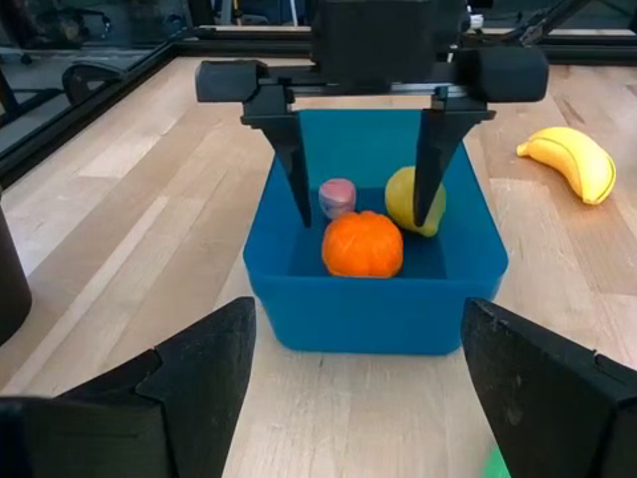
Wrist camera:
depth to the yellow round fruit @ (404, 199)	30.2cm
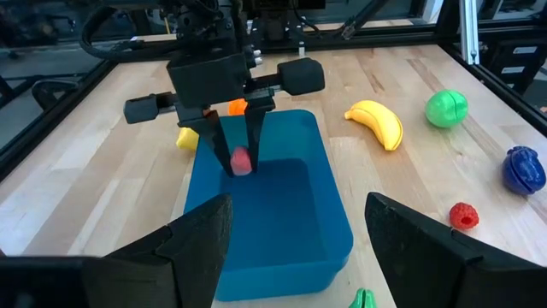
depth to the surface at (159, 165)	36.1cm
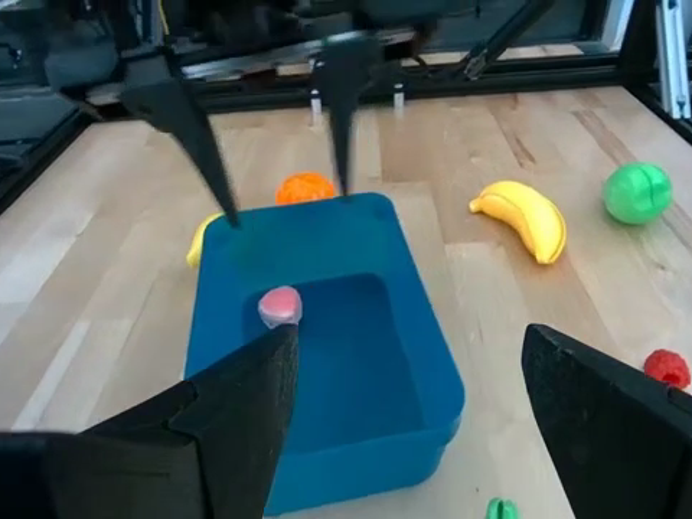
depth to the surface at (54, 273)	40.4cm
